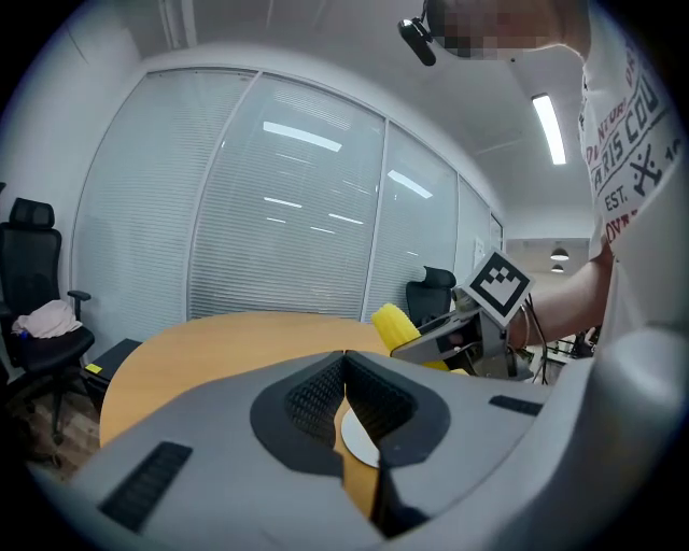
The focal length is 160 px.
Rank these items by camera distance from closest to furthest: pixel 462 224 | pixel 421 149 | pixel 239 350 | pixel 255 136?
1. pixel 239 350
2. pixel 255 136
3. pixel 421 149
4. pixel 462 224

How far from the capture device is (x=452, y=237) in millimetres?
1510

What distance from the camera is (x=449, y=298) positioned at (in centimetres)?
131.9

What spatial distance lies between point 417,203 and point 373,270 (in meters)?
0.727

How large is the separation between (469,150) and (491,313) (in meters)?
2.958

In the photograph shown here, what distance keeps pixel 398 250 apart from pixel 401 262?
0.094 meters

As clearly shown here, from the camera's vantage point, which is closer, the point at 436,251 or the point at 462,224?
the point at 436,251

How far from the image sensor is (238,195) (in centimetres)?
74.7

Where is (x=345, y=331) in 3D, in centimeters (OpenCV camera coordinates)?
(0.5, 27.5, 73.1)

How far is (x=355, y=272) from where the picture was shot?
1072 mm

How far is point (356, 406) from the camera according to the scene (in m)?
0.079

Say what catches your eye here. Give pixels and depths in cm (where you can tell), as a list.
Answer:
- plate (357, 440)
- corn cob (393, 322): 21.7 cm

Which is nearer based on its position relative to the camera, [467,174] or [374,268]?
[374,268]

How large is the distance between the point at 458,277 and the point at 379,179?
1.364 m

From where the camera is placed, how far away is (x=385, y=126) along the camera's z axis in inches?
42.56

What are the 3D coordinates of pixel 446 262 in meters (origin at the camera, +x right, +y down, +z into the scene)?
(1.034, -0.112, 1.482)

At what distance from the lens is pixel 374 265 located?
1122 mm

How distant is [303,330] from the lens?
66.1 cm
